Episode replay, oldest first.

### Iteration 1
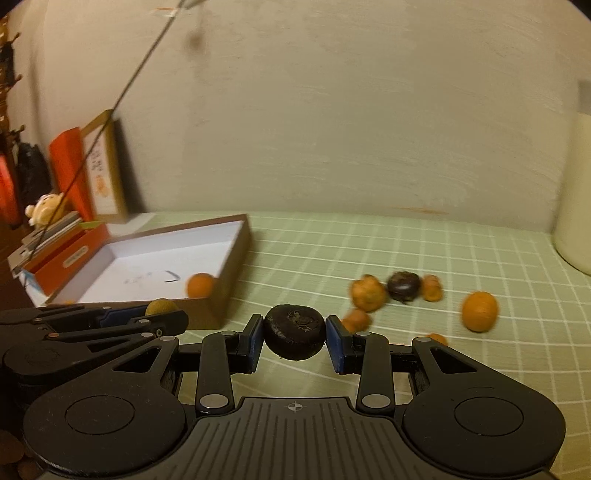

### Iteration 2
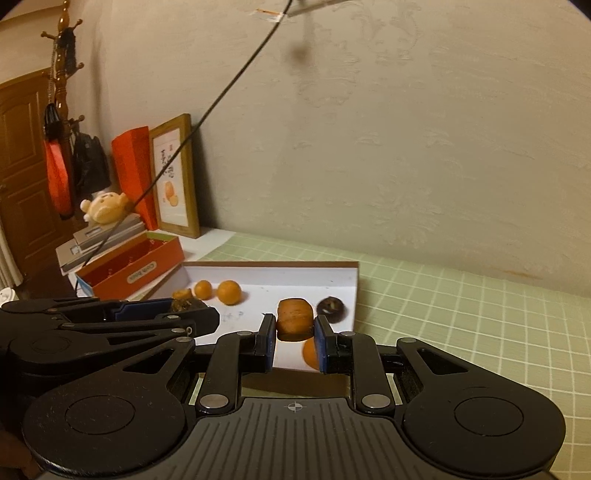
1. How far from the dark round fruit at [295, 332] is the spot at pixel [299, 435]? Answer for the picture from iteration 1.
My estimate is 0.078 m.
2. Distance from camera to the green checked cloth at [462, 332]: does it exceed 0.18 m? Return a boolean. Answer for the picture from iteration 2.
True
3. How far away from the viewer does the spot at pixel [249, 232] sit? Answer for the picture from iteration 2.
The depth is 0.714 m.
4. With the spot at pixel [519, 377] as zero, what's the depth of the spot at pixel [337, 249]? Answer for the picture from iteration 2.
Close to 0.315 m.
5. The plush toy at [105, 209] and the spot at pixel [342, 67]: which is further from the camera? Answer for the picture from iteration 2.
The more distant is the plush toy at [105, 209].
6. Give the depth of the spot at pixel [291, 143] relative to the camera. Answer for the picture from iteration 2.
That's 0.521 m.
